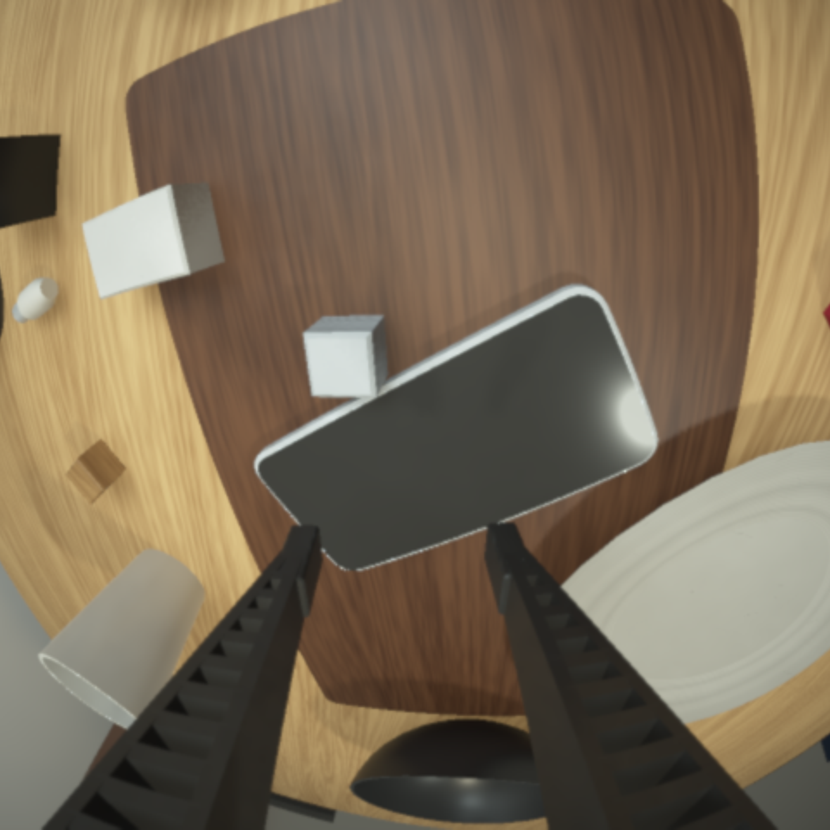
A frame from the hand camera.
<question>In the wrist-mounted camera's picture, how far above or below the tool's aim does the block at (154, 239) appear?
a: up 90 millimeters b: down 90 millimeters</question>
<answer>a</answer>
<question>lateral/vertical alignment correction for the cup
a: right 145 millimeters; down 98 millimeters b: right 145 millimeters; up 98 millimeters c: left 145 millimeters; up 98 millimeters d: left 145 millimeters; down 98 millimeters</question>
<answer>d</answer>
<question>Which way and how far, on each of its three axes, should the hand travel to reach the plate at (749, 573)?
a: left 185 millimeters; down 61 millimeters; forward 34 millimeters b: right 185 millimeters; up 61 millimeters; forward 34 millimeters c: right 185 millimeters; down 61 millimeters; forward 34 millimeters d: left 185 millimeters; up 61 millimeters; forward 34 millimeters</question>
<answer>c</answer>
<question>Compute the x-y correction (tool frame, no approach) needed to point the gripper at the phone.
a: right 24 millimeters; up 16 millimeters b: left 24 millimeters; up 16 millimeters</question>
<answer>a</answer>
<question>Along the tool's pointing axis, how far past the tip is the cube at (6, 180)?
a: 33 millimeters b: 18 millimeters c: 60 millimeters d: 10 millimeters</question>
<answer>a</answer>
